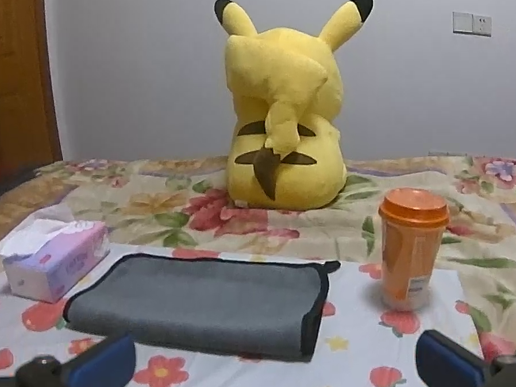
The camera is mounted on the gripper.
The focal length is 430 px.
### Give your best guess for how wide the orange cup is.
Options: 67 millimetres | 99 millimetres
67 millimetres

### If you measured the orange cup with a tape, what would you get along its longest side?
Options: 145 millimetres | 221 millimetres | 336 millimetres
145 millimetres

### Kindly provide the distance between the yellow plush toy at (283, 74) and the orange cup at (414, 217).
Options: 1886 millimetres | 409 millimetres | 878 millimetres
409 millimetres

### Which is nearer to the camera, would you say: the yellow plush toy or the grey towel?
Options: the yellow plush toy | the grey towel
the grey towel

